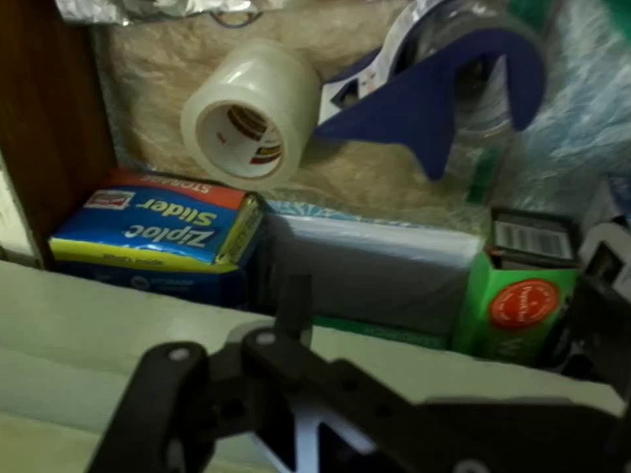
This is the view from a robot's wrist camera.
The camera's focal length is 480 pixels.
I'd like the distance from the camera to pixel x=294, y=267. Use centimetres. ~34.0 centimetres
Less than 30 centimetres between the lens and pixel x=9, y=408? Yep
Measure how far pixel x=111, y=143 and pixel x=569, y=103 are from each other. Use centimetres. ~26.7 centimetres
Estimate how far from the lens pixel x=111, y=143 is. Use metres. ~0.313 metres
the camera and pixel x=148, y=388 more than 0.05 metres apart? Yep
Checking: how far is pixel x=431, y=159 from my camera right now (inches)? ~7.9 inches
